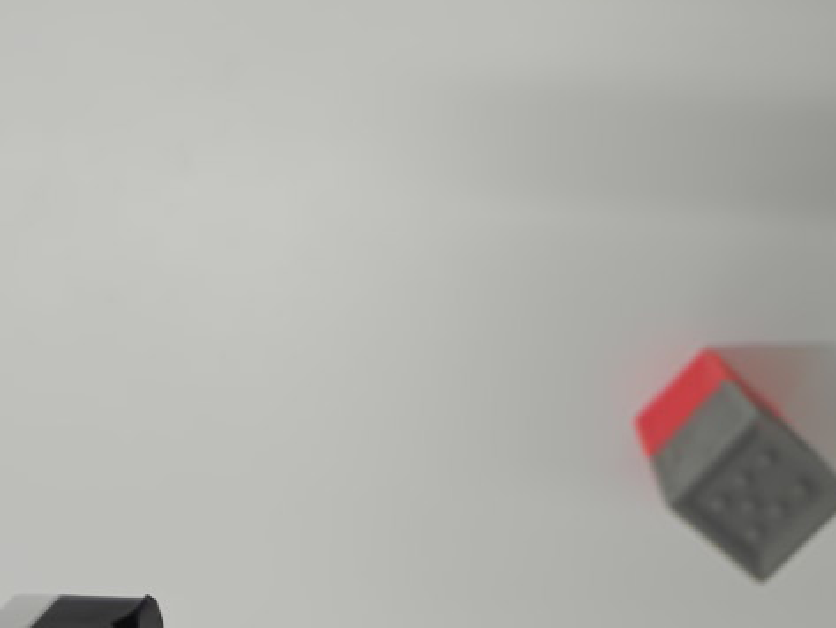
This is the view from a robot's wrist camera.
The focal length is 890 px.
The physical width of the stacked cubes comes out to 57 mm.
